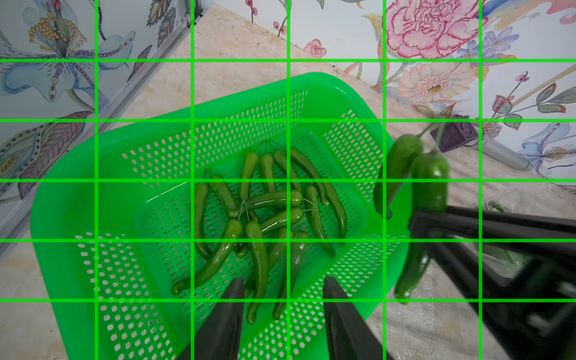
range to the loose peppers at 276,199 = 27.5 centimetres
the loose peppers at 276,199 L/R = Left
